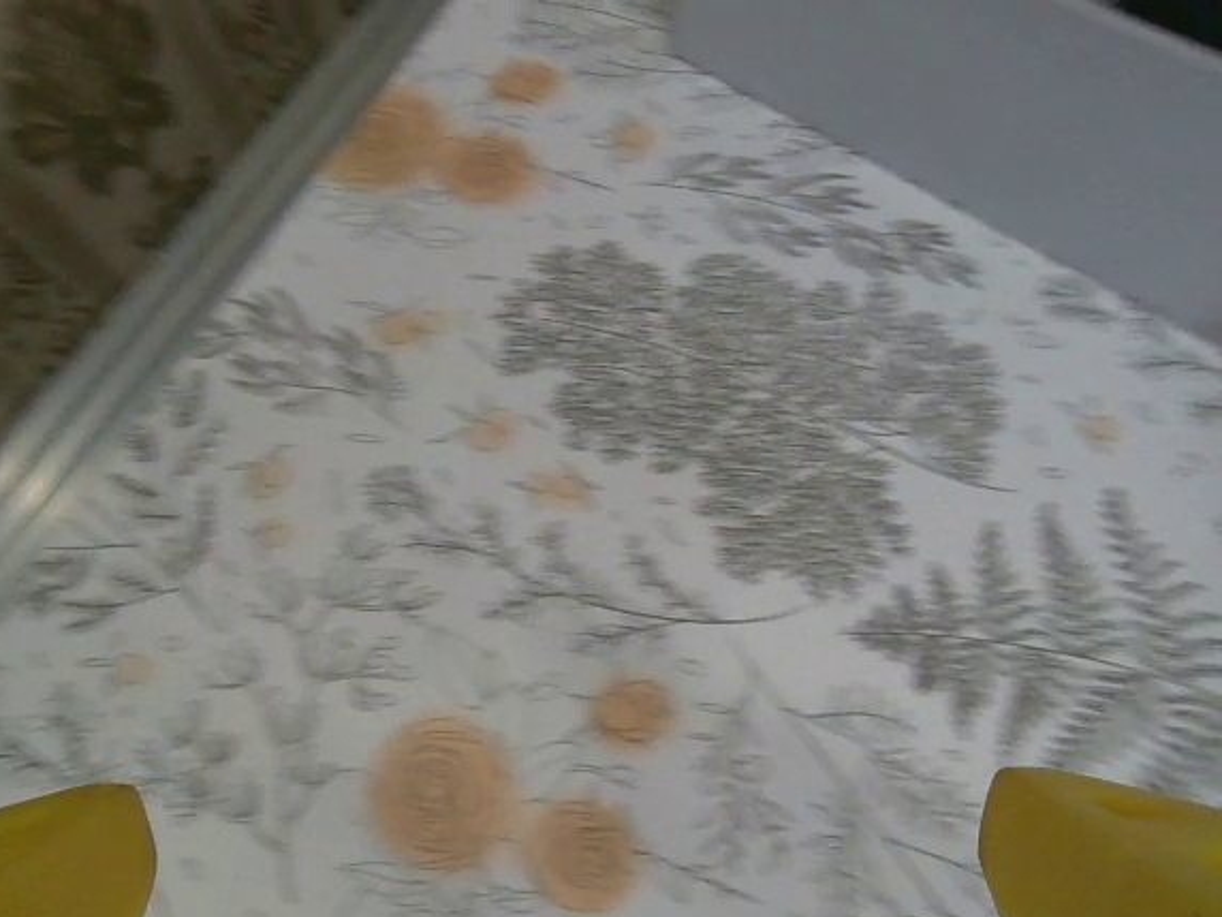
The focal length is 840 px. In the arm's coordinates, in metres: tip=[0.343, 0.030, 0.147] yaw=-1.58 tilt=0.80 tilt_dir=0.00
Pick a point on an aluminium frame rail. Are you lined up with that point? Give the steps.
Aluminium frame rail: at (112, 385)
Spot straight below the gripper: (568, 815)
Gap right in the picture ≈ -0.151 m
Gap up in the picture ≈ 0.139 m
Picture right, in the arm's axes = (cos(yaw), sin(yaw)) = (cos(-1.58), sin(-1.58)) = (-0.009, -1.000)
Picture up, in the arm's axes = (-sin(yaw), cos(yaw)) = (1.000, -0.009)
Move = gap right × picture right + gap up × picture up = -0.151 × (-0.009, -1.000) + 0.139 × (1.000, -0.009) = (0.140, 0.150) m
New position = tip + move = (0.343, 0.030) + (0.140, 0.150) = (0.483, 0.180) m
Distance to move = √(0.140² + 0.150²) = 0.205 m
Lined up (within 0.02 m)? 0.205 ≥ 0.02, so no
